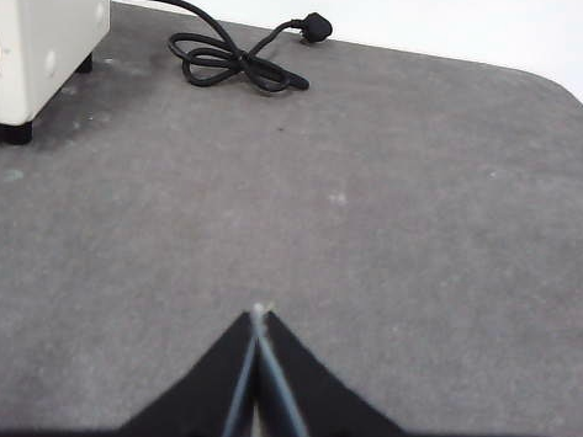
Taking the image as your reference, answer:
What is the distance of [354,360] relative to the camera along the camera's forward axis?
0.951ft

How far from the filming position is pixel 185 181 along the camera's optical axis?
15.50 inches

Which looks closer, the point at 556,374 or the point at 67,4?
the point at 556,374

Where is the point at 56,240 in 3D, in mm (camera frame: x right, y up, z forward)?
(-137, -13, 316)

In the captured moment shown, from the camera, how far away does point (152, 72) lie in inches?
21.34

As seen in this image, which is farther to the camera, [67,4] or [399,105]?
[399,105]

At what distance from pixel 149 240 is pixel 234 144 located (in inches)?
5.76

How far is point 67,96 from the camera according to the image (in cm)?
46.3

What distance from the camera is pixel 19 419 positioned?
22.5cm

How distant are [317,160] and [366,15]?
34.3cm

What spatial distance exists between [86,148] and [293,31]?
1.351ft

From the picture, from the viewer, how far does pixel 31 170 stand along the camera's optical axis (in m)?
0.367

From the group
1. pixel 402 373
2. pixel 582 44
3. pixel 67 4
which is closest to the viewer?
pixel 402 373

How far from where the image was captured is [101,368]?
0.831ft

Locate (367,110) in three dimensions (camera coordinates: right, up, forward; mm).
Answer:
(76, 109, 563)

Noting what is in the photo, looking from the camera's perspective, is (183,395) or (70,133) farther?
(70,133)

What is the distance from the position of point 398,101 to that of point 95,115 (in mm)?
315

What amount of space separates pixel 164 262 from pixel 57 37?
7.48 inches

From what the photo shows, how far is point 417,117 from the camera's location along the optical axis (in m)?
0.572

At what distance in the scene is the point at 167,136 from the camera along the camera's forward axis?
443 millimetres

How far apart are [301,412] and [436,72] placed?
67.9 cm

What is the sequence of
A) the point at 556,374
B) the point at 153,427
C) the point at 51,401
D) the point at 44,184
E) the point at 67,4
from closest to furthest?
the point at 153,427 < the point at 51,401 < the point at 556,374 < the point at 44,184 < the point at 67,4

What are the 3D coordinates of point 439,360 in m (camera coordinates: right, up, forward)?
(0.079, -0.076, 0.302)
